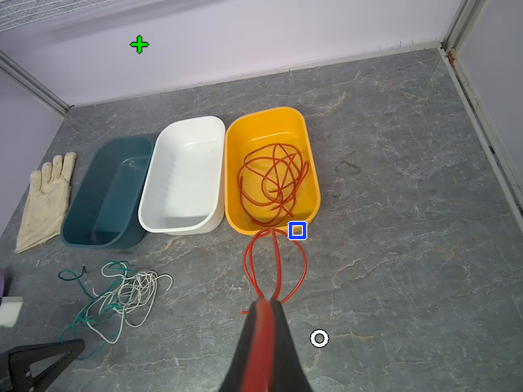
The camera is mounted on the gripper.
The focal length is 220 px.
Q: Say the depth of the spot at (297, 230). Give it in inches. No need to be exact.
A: About 15 inches
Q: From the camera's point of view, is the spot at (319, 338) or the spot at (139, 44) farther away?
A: The spot at (139, 44)
